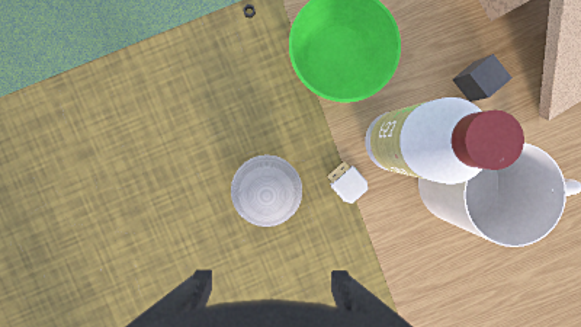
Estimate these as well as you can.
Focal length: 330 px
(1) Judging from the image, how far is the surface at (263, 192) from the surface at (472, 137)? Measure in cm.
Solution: 13 cm
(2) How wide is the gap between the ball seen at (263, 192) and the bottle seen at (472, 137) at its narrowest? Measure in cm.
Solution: 7 cm
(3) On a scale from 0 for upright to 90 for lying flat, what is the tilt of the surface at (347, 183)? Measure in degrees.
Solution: 89 degrees
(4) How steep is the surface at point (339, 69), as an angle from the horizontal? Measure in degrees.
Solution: 0 degrees
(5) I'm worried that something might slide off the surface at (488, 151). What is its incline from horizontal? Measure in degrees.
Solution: 0 degrees
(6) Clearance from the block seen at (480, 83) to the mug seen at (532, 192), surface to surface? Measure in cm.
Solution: 4 cm
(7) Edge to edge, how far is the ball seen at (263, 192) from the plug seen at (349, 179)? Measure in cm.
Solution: 3 cm
